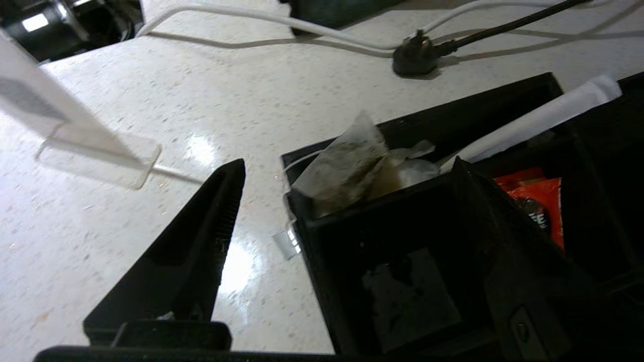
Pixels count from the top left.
**Tell me how far into the scene the spot at [49, 325] sits, measured from the camera. Measure in cm.**
about 22.2 centimeters

**Which object lies further away from the lens, the tea bag at pixel [341, 168] or the black compartment box at pixel [401, 261]?**
the black compartment box

**How much more distant from the viewpoint is the spot at [272, 152] than the spot at [383, 344] (cm)?**
about 5.9 centimeters

**Which one is farther, camera-wise: the spot at [130, 181] or the spot at [370, 189]?**
the spot at [130, 181]

**How far into the scene is the spot at [315, 106], counting from the camera (cm)?**
about 27.8 centimeters

**Looking at this photo, what's the depth of the spot at [56, 185] (cm)?**
about 26.1 centimeters

**how far the tea bag at pixel [341, 168] from the black compartment box at pixel [401, 261]
Measure in cm.**
about 10.2 centimeters

